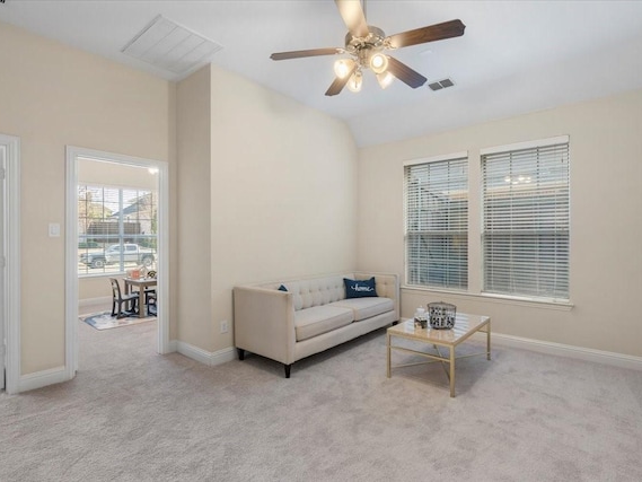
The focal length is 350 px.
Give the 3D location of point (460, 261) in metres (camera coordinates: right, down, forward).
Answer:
(1.92, 0.28, 4.79)

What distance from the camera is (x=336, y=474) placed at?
202cm

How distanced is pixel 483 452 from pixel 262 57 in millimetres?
3791

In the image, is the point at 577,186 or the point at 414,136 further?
the point at 414,136

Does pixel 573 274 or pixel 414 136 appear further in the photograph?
pixel 414 136

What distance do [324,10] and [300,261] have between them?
2.88m

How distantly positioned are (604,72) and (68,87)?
17.1 feet

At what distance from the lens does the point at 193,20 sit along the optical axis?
9.70 ft

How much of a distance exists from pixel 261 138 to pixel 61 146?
6.35 feet

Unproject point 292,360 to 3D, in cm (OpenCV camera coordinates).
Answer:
(-27, 115, 340)

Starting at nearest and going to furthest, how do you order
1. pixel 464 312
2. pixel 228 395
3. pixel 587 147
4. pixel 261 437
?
pixel 261 437
pixel 228 395
pixel 587 147
pixel 464 312

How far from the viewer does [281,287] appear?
4.14 m

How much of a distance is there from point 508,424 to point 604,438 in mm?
581

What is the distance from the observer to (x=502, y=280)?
4.46 meters

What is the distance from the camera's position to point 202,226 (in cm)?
381

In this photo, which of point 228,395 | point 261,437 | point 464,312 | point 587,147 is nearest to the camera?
point 261,437

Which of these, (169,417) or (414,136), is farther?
(414,136)

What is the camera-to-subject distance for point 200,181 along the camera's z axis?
3839mm

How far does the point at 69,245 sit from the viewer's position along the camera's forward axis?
3.40m

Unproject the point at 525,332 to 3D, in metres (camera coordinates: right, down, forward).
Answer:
(2.44, 1.09, 4.15)

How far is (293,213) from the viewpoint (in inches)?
183

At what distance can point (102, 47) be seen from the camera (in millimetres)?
3418

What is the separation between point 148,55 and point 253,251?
224cm
